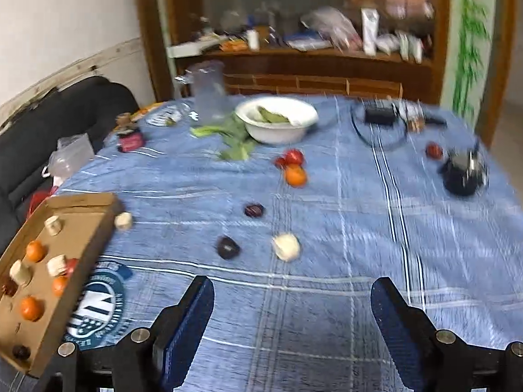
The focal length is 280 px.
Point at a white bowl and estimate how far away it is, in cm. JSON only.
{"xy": [278, 131], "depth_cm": 47.8}
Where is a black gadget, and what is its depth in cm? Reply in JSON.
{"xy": [462, 172], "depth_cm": 35.3}
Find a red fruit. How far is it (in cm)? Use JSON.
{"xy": [294, 157], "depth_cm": 44.4}
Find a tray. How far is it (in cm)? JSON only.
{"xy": [80, 202], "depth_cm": 38.0}
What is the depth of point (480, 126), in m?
0.91
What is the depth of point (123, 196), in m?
0.42
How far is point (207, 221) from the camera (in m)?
0.37
